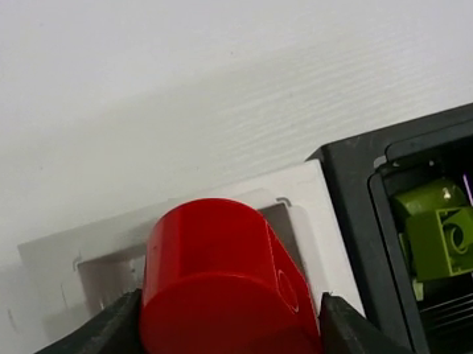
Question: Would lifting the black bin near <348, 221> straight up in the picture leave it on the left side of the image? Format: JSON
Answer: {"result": "no"}

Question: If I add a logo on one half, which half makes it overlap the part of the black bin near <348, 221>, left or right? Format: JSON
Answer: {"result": "right"}

